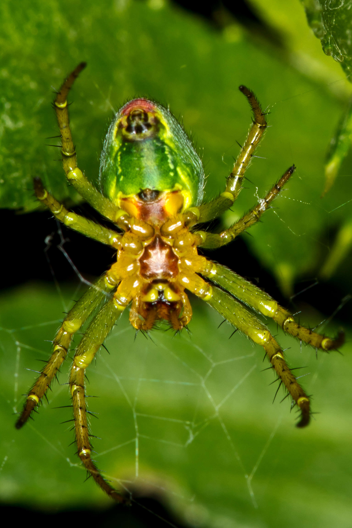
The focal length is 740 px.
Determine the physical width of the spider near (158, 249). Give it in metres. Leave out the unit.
0.008
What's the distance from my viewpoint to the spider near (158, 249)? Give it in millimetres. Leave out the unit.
20
